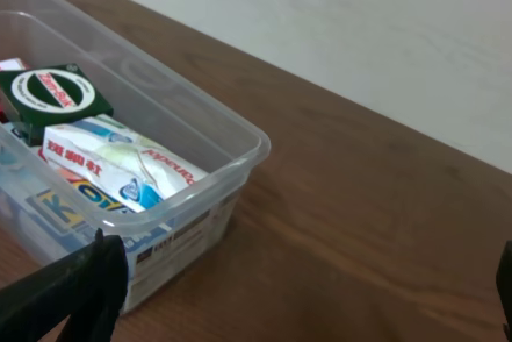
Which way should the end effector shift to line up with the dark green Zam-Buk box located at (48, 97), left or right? Relative to the end effector, the dark green Zam-Buk box located at (48, 97) falls on the left.
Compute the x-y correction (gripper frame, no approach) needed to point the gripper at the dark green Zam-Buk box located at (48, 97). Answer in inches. The sideways and vertical offset from the gripper's axis to the dark green Zam-Buk box located at (48, 97) is 8.2 inches to the left and 1.0 inches down.
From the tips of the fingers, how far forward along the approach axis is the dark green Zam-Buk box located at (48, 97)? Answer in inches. The approach-axis offset between the TCP and the dark green Zam-Buk box located at (48, 97) is 8.1 inches.
